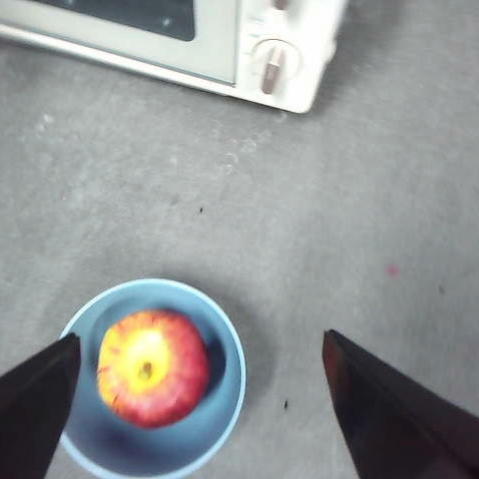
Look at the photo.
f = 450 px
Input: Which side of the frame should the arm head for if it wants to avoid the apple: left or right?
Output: Right.
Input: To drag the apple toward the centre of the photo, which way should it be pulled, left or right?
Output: Right.
